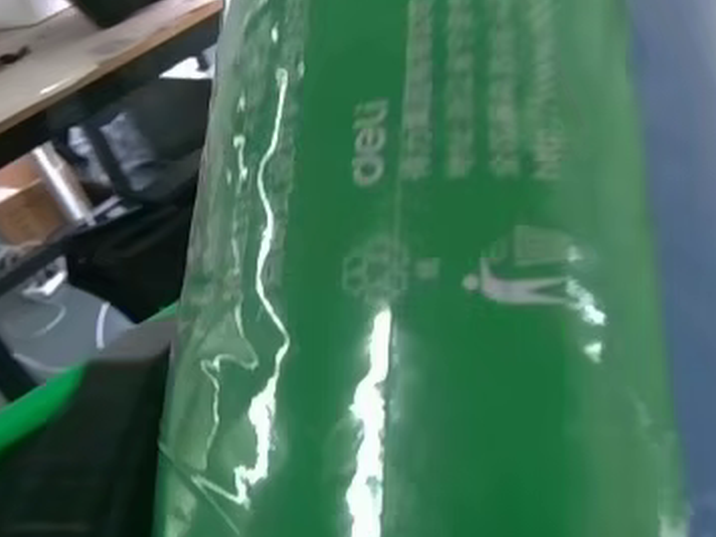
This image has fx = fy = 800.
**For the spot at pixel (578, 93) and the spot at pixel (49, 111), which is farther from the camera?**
The spot at pixel (49, 111).

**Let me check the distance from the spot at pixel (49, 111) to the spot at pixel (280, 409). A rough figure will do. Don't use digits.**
Forty-four inches.

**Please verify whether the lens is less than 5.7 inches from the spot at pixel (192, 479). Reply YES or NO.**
YES.

